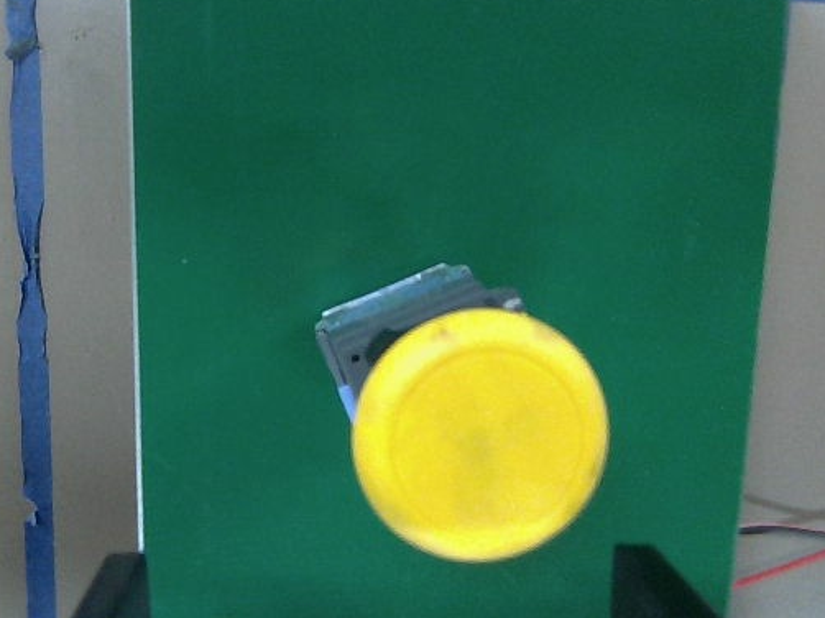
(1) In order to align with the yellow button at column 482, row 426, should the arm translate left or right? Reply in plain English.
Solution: Horizontally, the yellow button at column 482, row 426 is offset from the gripper to the right.
